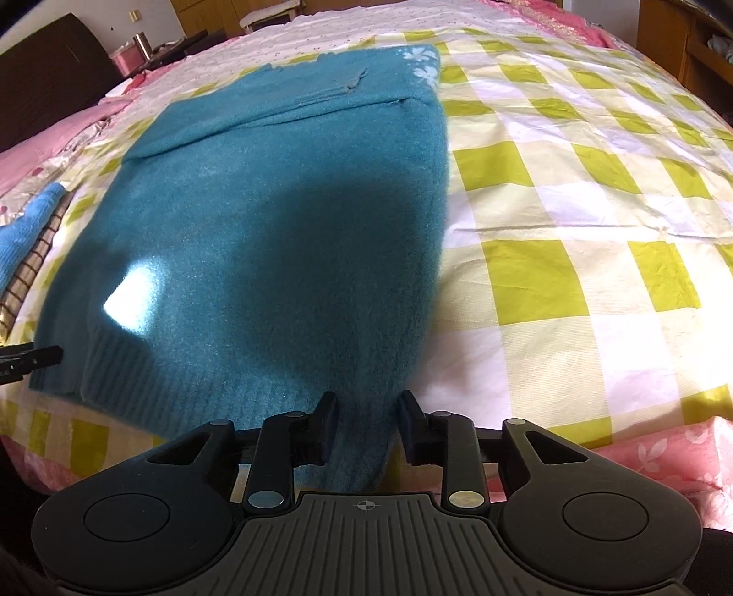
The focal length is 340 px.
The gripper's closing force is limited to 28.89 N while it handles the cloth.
**distance from camera to the surface at (275, 46)? A rough figure will do.**
The surface at (275, 46) sits about 65 cm away.

**Which of the surface at (180, 217) and the surface at (391, 250) is the camera farther from?**
The surface at (180, 217) lies farther out.

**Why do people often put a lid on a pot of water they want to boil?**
The lid keeps heat in, so the water boils sooner.

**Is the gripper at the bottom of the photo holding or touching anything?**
Its jaws are at the near edge of the blue knitted cloth and may be touching it, but they don't clearly grip it.

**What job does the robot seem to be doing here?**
It seems to be folding or straightening a blue knitted garment on a bed.

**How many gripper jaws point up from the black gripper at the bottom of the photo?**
There are two jaws.

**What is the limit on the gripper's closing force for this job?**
28.89 N

